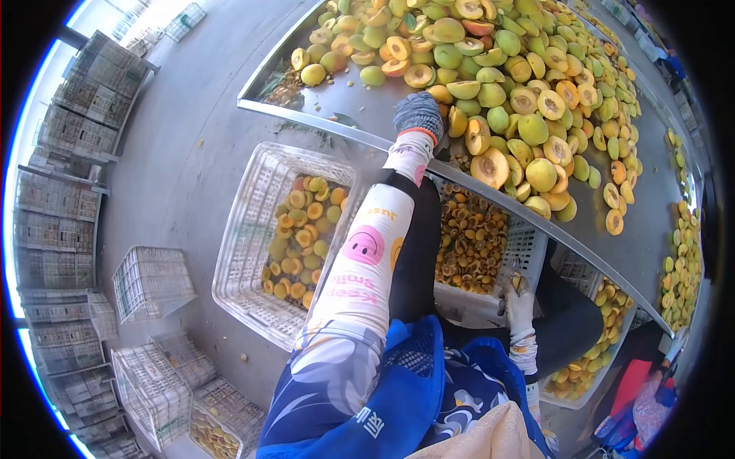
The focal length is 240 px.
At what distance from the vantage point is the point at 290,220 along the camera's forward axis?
32.41 inches

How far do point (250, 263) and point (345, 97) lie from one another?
0.651m

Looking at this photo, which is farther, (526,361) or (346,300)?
(526,361)

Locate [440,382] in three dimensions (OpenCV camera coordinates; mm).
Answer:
(87, 172, 209)

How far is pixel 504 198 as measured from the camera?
33.8 cm

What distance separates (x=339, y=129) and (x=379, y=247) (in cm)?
26.2

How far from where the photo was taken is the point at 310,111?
0.470 meters

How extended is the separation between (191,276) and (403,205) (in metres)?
1.230

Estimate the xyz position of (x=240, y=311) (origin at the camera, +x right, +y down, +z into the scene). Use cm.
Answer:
(-37.7, 26.1, 62.8)

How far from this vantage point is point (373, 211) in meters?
0.269

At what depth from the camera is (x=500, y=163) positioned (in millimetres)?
342

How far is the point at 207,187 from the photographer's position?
1020 millimetres

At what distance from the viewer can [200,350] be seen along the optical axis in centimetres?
92.2

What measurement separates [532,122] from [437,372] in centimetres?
41.7

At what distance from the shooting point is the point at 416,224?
392mm

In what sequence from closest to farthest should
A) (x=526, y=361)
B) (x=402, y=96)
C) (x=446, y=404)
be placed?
1. (x=446, y=404)
2. (x=526, y=361)
3. (x=402, y=96)

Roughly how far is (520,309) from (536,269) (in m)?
0.220

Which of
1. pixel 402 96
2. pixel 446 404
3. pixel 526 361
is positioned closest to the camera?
pixel 446 404

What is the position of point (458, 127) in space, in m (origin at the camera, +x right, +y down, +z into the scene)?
(0.172, -0.180, 0.367)

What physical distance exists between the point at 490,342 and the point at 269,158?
77.6 centimetres

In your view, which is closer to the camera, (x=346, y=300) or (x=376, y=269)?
(x=346, y=300)

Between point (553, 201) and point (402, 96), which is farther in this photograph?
point (402, 96)

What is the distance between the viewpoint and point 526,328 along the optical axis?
31.8 cm
